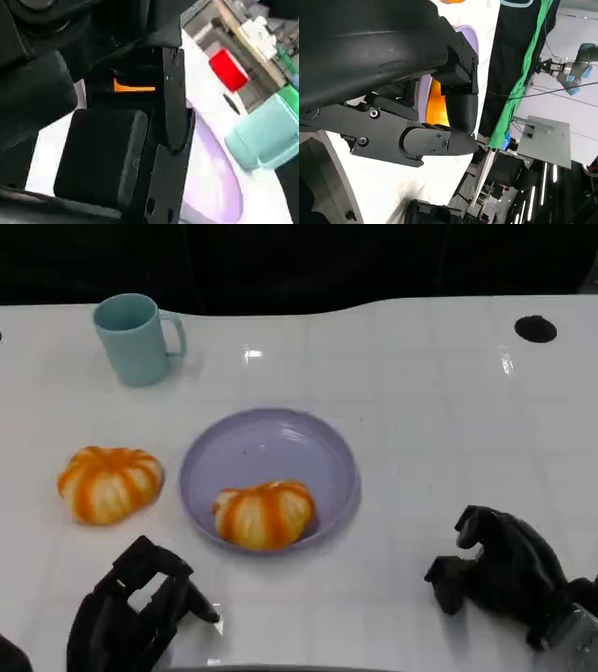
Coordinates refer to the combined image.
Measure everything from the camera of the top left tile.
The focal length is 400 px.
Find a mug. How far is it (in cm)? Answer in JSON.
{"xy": [269, 135], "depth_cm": 52.6}
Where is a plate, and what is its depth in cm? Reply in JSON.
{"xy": [218, 189], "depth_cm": 37.0}
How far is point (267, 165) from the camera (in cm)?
52.3
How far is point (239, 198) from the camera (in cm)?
35.2
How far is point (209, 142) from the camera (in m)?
0.419
